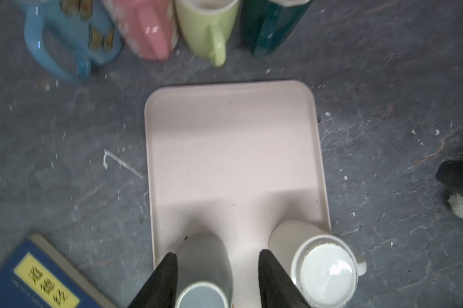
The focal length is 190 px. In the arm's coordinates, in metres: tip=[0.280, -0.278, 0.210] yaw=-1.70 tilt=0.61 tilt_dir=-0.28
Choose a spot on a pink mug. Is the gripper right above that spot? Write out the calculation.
Pink mug: at (145, 19)
Spot straight below the gripper: (204, 211)
Gap right in the picture: about -0.067 m
Gap up in the picture: about 0.198 m
Picture right, in the arm's axes = (cos(yaw), sin(yaw)) = (cos(-1.70), sin(-1.70)) = (-0.129, -0.992)
Picture up, in the arm's axes = (-sin(yaw), cos(yaw)) = (0.992, -0.129)
Move = gap right * picture right + gap up * picture up = -0.067 * (-0.129, -0.992) + 0.198 * (0.992, -0.129) = (0.205, 0.041) m
Goal = tip + move = (0.280, -0.278) + (0.205, 0.041) = (0.485, -0.237) m
Length of the move = sqrt(0.205^2 + 0.041^2) = 0.209 m
Lined up (within 0.02 m)? 0.209 >= 0.02, so no
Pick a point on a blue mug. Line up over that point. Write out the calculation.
Blue mug: at (78, 22)
Spot straight below the gripper: (204, 211)
Gap right in the picture: about -0.151 m
Gap up in the picture: about 0.213 m
Picture right, in the arm's axes = (cos(yaw), sin(yaw)) = (cos(-1.70), sin(-1.70)) = (-0.129, -0.992)
Picture up, in the arm's axes = (-sin(yaw), cos(yaw)) = (0.992, -0.129)
Move = gap right * picture right + gap up * picture up = -0.151 * (-0.129, -0.992) + 0.213 * (0.992, -0.129) = (0.231, 0.122) m
Goal = tip + move = (0.280, -0.278) + (0.231, 0.122) = (0.511, -0.156) m
Length of the move = sqrt(0.231^2 + 0.122^2) = 0.261 m
Lined up before moving (within 0.02 m)? 0.261 >= 0.02, so no
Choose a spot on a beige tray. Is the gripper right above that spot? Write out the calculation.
Beige tray: at (235, 171)
Spot straight below the gripper: (204, 211)
Gap right in the picture: about 0.048 m
Gap up in the picture: about 0.058 m
Picture right, in the arm's axes = (cos(yaw), sin(yaw)) = (cos(-1.70), sin(-1.70)) = (-0.129, -0.992)
Picture up, in the arm's axes = (-sin(yaw), cos(yaw)) = (0.992, -0.129)
Move = gap right * picture right + gap up * picture up = 0.048 * (-0.129, -0.992) + 0.058 * (0.992, -0.129) = (0.051, -0.055) m
Goal = tip + move = (0.280, -0.278) + (0.051, -0.055) = (0.331, -0.333) m
Length of the move = sqrt(0.051^2 + (-0.055)^2) = 0.075 m
Lined up (within 0.02 m)? 0.075 >= 0.02, so no
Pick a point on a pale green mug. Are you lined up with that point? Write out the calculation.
Pale green mug: at (206, 17)
Spot straight below the gripper: (204, 211)
Gap right in the picture: about -0.003 m
Gap up in the picture: about 0.216 m
Picture right, in the arm's axes = (cos(yaw), sin(yaw)) = (cos(-1.70), sin(-1.70)) = (-0.129, -0.992)
Picture up, in the arm's axes = (-sin(yaw), cos(yaw)) = (0.992, -0.129)
Move = gap right * picture right + gap up * picture up = -0.003 * (-0.129, -0.992) + 0.216 * (0.992, -0.129) = (0.215, -0.025) m
Goal = tip + move = (0.280, -0.278) + (0.215, -0.025) = (0.495, -0.303) m
Length of the move = sqrt(0.215^2 + (-0.025)^2) = 0.216 m
Lined up (within 0.02 m)? 0.216 >= 0.02, so no
